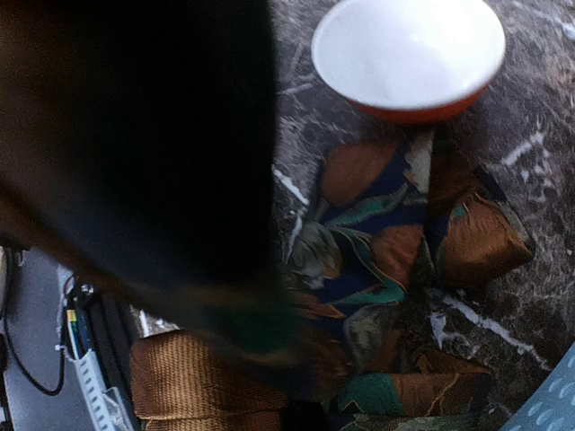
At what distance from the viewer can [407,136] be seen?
0.152 m

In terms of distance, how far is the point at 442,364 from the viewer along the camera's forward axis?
0.136 m

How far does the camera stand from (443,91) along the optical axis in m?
0.167

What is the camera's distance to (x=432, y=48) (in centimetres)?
17.3

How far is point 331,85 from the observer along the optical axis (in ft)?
0.511

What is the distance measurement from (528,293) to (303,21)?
0.305 meters

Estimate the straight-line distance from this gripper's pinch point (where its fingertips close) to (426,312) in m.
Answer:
0.098

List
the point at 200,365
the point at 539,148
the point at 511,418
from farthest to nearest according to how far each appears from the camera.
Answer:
the point at 539,148, the point at 511,418, the point at 200,365

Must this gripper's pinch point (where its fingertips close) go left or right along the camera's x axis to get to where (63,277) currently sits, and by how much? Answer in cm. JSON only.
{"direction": "left", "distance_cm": 28.8}

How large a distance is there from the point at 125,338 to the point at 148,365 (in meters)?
0.234

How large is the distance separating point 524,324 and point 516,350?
15 mm

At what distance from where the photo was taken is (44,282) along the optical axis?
1.202 ft

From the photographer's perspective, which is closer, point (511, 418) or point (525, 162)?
point (511, 418)

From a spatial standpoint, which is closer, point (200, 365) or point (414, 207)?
point (200, 365)

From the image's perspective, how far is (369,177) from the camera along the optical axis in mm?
152

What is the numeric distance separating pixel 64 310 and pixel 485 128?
46.7cm

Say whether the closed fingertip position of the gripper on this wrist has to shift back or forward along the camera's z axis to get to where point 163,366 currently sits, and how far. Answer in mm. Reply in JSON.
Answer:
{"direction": "back", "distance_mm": 35}

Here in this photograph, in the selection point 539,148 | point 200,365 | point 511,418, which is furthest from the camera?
point 539,148

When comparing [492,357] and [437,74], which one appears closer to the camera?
[492,357]

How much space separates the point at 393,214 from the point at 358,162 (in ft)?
0.125

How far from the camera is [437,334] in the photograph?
0.469 feet

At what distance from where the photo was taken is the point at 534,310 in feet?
0.395

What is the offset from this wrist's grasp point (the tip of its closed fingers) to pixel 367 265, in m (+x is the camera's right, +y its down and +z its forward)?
(0.040, -0.029, 0.042)

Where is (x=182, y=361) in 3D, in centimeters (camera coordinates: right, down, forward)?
(-2.1, 3.1, 5.9)

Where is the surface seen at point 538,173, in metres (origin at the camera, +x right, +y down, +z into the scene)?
(0.156, -0.025, 0.138)

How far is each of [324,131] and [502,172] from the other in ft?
0.416

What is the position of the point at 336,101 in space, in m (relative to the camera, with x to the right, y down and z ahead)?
(0.044, -0.087, 0.221)
